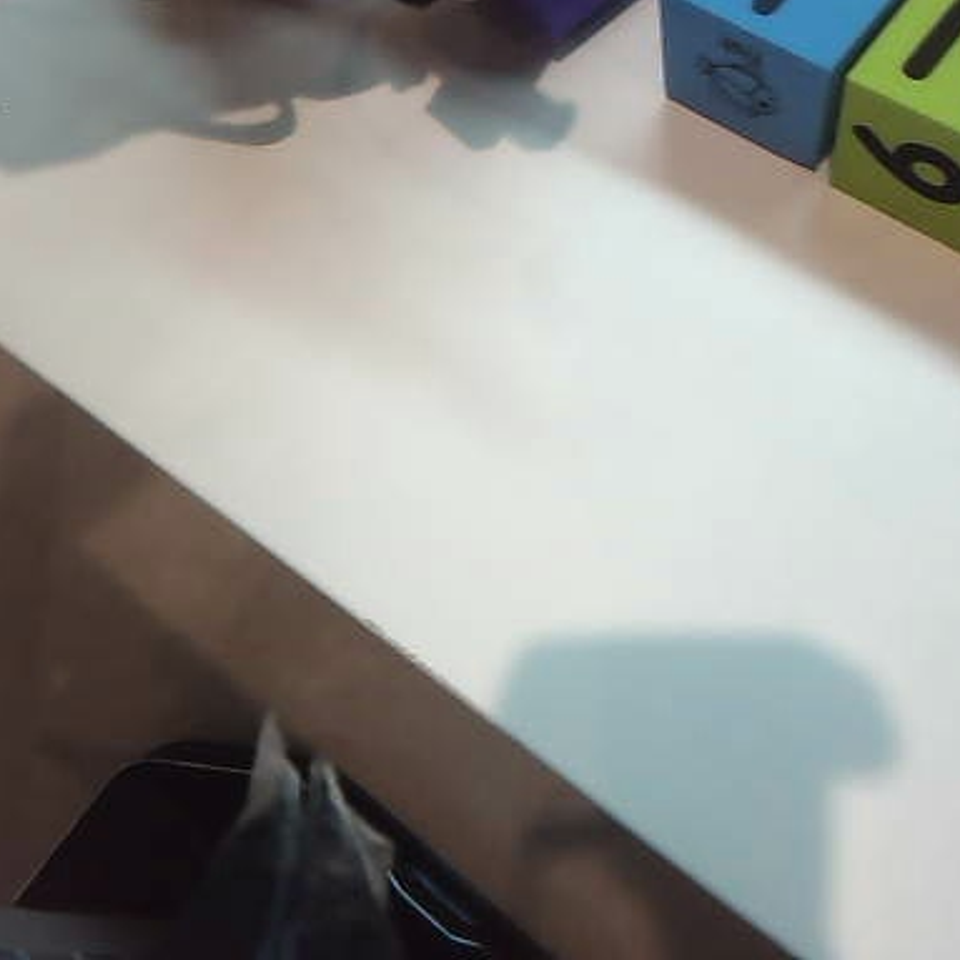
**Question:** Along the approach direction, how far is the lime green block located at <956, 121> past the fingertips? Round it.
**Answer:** 19 cm

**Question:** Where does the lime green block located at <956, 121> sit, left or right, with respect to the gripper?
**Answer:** right

